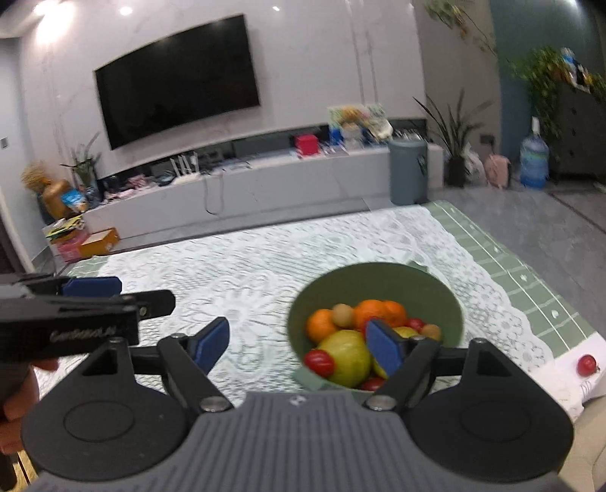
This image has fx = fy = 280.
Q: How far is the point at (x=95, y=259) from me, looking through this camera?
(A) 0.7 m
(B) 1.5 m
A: (A)
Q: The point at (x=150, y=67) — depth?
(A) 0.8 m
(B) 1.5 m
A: (B)
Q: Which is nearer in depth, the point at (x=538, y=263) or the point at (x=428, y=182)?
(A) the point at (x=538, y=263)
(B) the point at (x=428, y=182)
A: (A)
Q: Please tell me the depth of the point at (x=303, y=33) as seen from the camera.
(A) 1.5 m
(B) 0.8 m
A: (A)
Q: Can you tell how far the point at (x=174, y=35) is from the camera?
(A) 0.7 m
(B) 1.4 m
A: (B)
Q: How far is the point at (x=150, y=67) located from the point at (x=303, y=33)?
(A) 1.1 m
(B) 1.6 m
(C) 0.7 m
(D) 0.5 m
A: (A)
